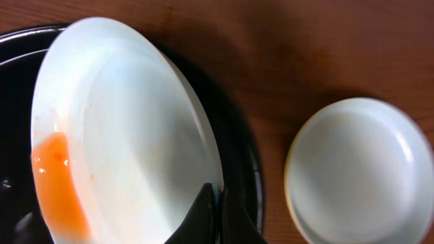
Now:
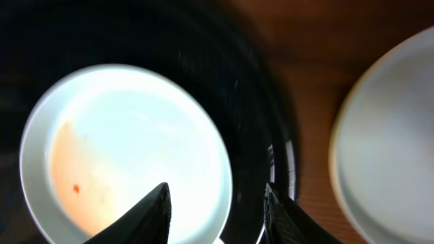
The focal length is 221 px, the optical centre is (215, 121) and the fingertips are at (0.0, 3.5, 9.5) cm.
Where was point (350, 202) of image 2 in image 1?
[300, 220]
